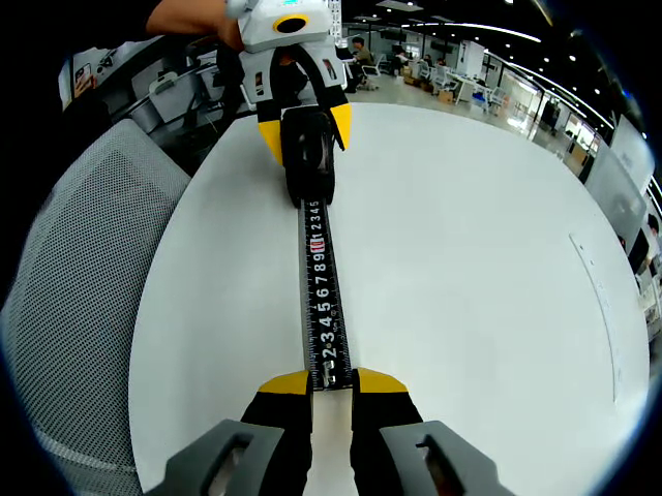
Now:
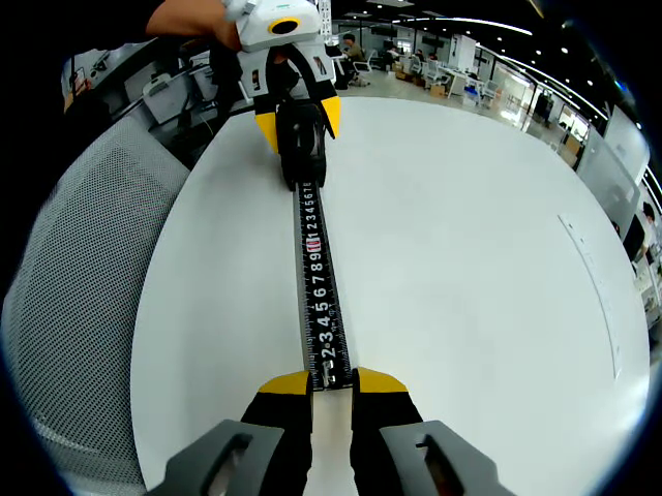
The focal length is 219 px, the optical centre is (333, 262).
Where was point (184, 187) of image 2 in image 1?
[185, 194]
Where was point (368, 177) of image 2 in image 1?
[376, 190]
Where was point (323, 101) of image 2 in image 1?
[332, 109]
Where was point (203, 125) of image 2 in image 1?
[208, 126]
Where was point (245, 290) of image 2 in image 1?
[244, 310]
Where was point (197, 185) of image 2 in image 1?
[197, 192]
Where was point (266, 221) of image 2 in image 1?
[267, 236]
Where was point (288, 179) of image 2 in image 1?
[292, 195]
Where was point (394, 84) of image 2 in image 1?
[402, 89]
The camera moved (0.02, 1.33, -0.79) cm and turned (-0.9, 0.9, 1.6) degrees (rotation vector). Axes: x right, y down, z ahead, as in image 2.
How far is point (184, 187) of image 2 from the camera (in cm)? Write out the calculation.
In image 1: (185, 194)
Lens distortion: too large to triangulate
Estimated depth ≈ 24.5 cm
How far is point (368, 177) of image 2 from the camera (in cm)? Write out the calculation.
In image 1: (376, 190)
Lens distortion: small
Corrected for the turn = (376, 190) rotated by (0.9, -0.9, -1.6) degrees = (371, 185)
Shift in y = 185 - 177 = 8 px, too small to triangulate
Estimated depth ≈ 22.0 cm
